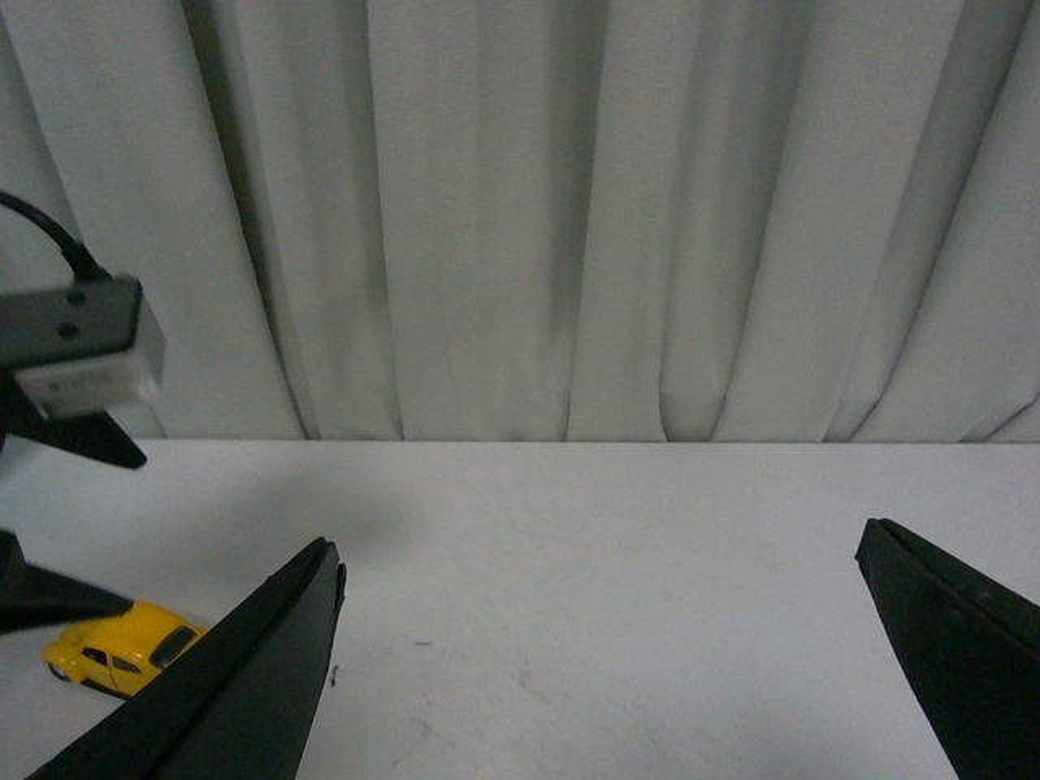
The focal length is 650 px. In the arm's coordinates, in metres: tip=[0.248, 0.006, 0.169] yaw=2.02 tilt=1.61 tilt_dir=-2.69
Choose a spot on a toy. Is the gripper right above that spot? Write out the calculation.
Toy: at (114, 652)
Spot straight below the gripper: below the picture
Gap right in the picture ≈ -0.235 m
Gap up in the picture ≈ 0.167 m
Picture right, in the arm's axes = (cos(yaw), sin(yaw)) = (cos(2.02), sin(2.02)) = (-0.434, 0.901)
Picture up, in the arm's axes = (-sin(yaw), cos(yaw)) = (-0.901, -0.434)
Move = gap right × picture right + gap up × picture up = -0.235 × (-0.434, 0.901) + 0.167 × (-0.901, -0.434) = (-0.048, -0.284) m
New position = tip + move = (0.248, 0.006) + (-0.048, -0.284) = (0.200, -0.278) m
Length of the move = √((-0.048)² + (-0.284)²) = 0.288 m
Lined up (within 0.02 m)? 0.288 ≥ 0.02, so no
